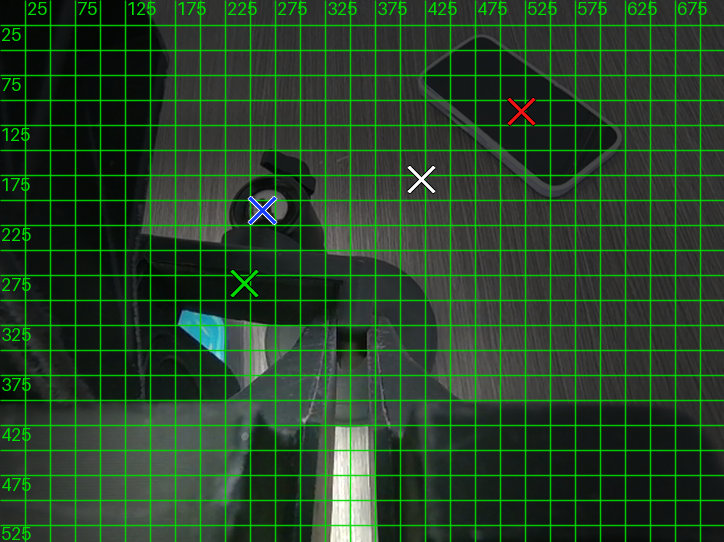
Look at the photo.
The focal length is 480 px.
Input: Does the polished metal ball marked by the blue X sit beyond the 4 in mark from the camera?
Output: yep
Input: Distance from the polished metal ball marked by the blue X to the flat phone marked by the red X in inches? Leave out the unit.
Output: 10.1
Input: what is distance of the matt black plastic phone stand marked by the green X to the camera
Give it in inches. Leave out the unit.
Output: 5.5
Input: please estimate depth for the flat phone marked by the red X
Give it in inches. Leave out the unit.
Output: 14.0
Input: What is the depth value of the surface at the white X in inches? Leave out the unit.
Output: 14.1
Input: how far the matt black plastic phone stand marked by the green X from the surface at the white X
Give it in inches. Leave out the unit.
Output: 9.6
